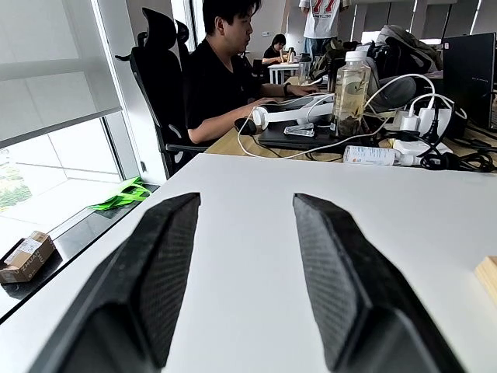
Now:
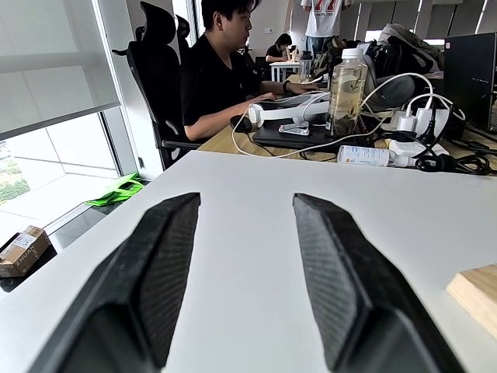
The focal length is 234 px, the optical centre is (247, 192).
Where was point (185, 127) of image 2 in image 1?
[189, 130]
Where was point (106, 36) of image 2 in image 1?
[108, 42]
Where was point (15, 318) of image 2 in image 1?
[41, 321]
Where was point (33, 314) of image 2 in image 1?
[58, 316]
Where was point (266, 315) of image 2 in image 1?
[287, 311]
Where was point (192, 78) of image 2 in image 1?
[194, 82]
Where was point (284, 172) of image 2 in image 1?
[292, 173]
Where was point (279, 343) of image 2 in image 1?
[302, 337]
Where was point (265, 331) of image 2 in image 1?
[287, 326]
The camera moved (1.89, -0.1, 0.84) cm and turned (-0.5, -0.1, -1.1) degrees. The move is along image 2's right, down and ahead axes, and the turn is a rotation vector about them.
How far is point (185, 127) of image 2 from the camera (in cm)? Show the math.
Match in image 1: (189, 130)
Lens distortion: small
Corrected for the turn = (189, 130) rotated by (0.5, 0.1, 1.1) degrees = (191, 127)
Parallax in x = 191 - 185 = 6 px, too small to triangulate
Estimated depth: about 104.2 cm
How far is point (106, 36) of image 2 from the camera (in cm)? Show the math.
Match in image 1: (108, 42)
Lens distortion: small
Corrected for the turn = (108, 42) rotated by (0.5, 0.1, 1.1) degrees = (111, 37)
Parallax in x = 111 - 106 = 5 px, too small to triangulate
Estimated depth: about 126.1 cm
